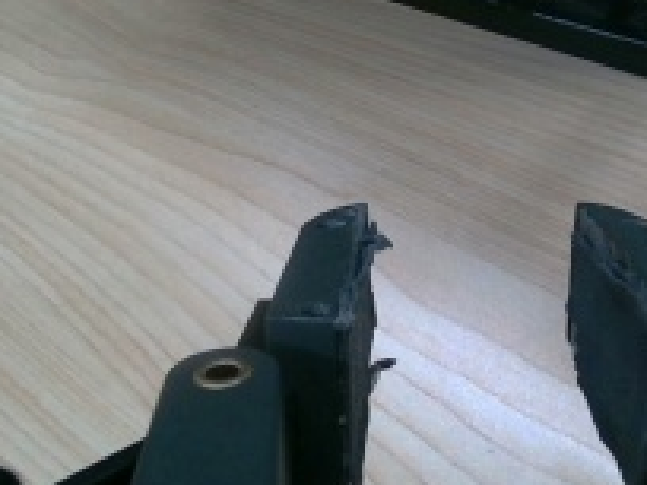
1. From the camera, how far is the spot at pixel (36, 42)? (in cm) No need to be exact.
approximately 32 cm
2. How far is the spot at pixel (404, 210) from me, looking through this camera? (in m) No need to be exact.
approximately 0.20 m
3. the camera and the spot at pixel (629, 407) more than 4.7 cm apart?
yes
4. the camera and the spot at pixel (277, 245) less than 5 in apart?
no
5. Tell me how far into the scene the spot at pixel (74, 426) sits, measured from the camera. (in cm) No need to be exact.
approximately 21 cm
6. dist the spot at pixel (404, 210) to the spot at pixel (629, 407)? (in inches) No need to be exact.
approximately 5 in
